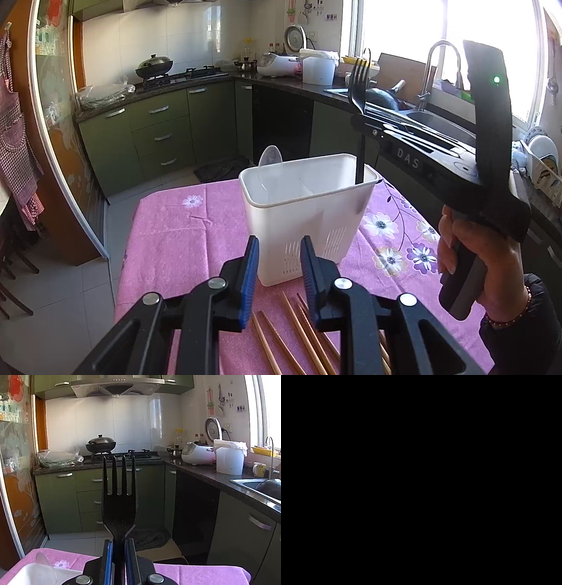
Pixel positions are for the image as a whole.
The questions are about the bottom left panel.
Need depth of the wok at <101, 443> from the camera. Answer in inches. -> 65.1 inches
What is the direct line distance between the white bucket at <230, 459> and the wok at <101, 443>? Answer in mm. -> 1173 millimeters
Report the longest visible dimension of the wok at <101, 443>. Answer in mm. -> 307 millimeters
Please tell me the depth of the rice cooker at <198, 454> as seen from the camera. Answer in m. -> 1.194 meters
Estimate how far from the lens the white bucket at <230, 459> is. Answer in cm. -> 91.2 centimeters
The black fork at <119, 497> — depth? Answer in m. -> 0.129 meters
